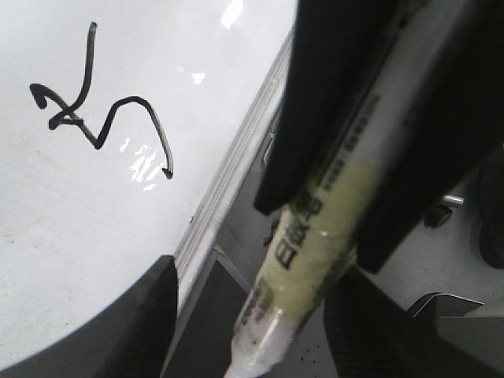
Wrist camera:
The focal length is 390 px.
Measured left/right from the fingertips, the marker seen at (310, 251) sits 1.3cm to the right.
